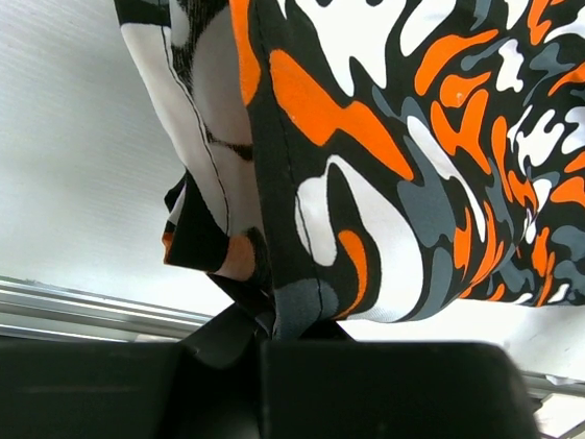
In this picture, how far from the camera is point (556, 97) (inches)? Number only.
10.0
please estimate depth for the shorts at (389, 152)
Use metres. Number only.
0.135
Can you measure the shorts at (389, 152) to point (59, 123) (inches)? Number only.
6.1
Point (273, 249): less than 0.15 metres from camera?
Yes
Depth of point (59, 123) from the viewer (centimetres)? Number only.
18.9
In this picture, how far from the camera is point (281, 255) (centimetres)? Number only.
9.3
